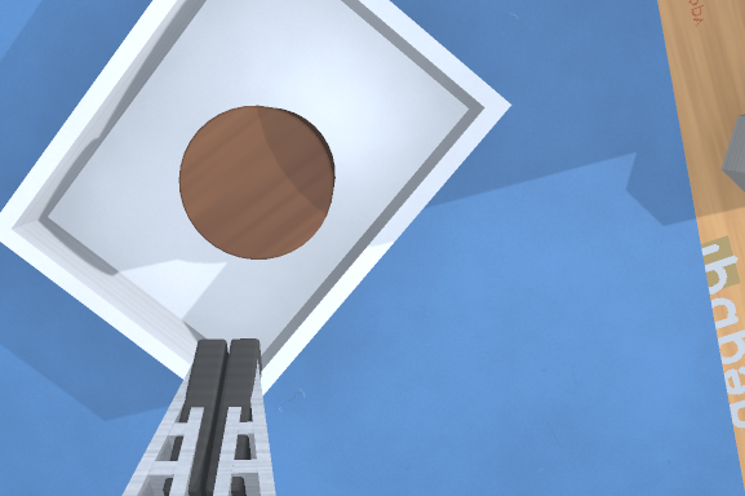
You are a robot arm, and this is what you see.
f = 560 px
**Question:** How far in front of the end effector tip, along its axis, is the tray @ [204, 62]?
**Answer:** 0.103 meters

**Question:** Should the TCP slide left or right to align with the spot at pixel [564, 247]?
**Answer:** right

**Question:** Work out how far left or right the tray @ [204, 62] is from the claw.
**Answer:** 0.019 meters left

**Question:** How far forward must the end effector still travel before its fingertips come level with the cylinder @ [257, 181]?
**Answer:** 0.059 meters

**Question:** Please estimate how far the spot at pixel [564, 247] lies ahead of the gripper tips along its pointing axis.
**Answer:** 0.074 meters

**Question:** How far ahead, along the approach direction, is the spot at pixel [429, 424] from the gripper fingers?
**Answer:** 0.049 meters

